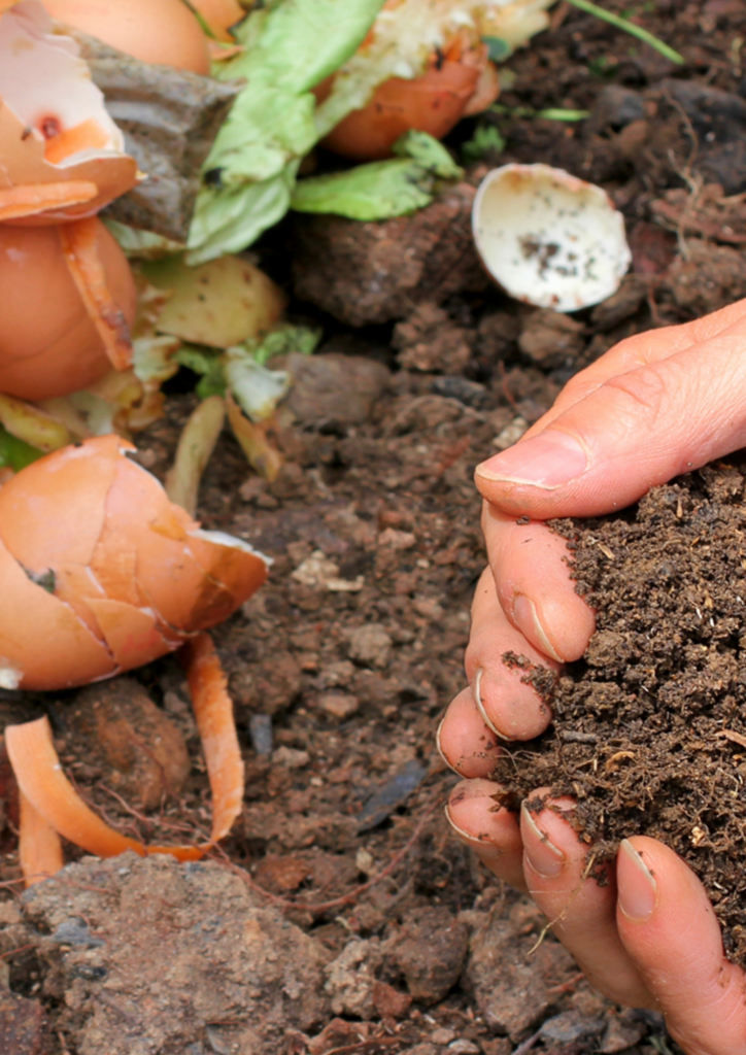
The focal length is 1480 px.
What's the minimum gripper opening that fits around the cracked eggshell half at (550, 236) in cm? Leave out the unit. 4.5
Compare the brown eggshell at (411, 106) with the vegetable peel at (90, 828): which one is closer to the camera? vegetable peel
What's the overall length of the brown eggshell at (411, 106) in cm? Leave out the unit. 4.8
